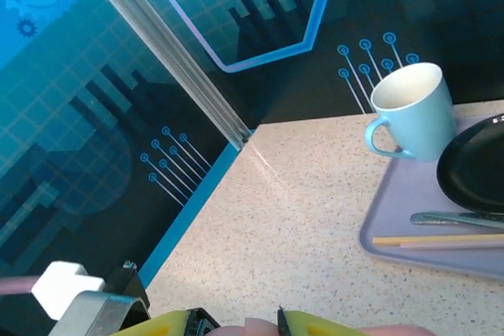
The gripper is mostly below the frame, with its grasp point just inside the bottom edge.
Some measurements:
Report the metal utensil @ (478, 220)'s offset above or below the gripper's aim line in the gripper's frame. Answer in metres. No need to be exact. The up/down offset of the metal utensil @ (478, 220) from the tool axis, in the gripper's frame, is 0.13 m down.
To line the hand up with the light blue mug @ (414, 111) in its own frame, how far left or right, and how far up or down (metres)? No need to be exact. It's 0.20 m right and 0.05 m down in the gripper's frame.
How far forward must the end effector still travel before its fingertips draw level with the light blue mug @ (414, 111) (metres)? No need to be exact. 0.36 m in the pointing direction.
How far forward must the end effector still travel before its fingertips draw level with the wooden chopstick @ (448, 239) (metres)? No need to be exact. 0.27 m in the pointing direction.
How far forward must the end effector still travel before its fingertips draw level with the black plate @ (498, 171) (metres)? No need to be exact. 0.32 m in the pointing direction.
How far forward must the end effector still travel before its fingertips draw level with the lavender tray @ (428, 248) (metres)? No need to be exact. 0.28 m in the pointing direction.
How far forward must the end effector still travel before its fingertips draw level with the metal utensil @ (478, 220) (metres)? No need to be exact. 0.27 m in the pointing direction.
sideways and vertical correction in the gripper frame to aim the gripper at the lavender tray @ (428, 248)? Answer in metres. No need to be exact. Aligning the claw with the lavender tray @ (428, 248) in the tool frame takes 0.21 m right and 0.17 m down.
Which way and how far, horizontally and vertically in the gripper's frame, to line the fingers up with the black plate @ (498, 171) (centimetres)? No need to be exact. To line the gripper up with the black plate @ (498, 171) in its own frame, it should move 29 cm right and 10 cm down.
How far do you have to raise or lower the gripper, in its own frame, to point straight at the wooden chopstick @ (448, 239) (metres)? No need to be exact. Move the gripper 0.16 m down.
